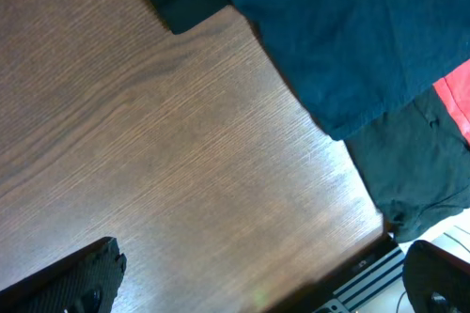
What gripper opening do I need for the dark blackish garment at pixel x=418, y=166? About 11.8 centimetres
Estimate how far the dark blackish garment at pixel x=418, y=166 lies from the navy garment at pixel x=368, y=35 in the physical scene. About 16.6 centimetres
